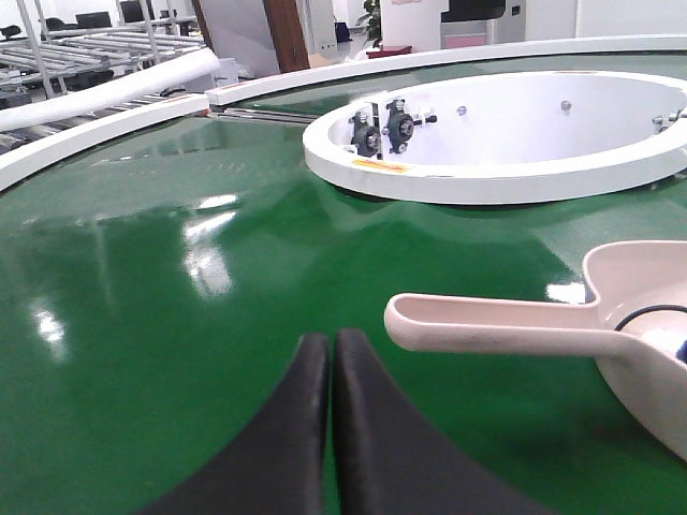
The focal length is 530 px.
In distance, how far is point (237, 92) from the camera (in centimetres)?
138.1

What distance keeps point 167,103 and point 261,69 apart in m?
0.813

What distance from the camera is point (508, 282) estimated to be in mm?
437

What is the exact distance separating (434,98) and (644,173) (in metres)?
0.565

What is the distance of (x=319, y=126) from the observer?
857 mm

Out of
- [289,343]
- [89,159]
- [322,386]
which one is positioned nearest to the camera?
[322,386]

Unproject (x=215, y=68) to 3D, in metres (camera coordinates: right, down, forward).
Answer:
(-0.371, -0.543, 1.713)

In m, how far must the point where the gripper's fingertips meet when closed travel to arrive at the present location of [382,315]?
0.303

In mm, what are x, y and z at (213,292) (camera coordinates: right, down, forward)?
(-107, 52, 484)

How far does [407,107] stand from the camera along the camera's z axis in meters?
1.050

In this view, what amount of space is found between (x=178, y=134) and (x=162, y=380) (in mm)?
825

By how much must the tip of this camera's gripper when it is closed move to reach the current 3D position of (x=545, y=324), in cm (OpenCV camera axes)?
(11.0, 1.5, 15.1)

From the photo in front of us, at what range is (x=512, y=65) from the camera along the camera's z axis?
141.5 centimetres

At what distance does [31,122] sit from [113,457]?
61.23 inches

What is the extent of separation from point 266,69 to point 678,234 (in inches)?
68.12

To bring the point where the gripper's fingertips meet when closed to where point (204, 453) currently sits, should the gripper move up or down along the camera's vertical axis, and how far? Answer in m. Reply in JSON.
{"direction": "down", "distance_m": 0.098}

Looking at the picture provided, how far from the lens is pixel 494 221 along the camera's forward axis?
54.3cm

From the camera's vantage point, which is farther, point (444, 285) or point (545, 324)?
point (444, 285)

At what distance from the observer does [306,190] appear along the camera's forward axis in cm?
69.8

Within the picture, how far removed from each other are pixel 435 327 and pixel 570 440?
0.115 meters

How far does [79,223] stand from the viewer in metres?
0.687

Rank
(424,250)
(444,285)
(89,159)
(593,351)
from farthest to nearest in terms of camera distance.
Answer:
(89,159), (424,250), (444,285), (593,351)

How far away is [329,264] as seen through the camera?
1.661 ft

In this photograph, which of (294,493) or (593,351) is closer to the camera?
(294,493)

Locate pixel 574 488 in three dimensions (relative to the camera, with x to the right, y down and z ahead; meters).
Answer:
(0.120, 0.124, 0.262)

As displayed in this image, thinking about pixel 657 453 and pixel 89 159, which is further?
pixel 89 159

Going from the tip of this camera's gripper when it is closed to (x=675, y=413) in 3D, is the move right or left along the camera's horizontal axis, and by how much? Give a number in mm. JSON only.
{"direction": "right", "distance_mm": 165}
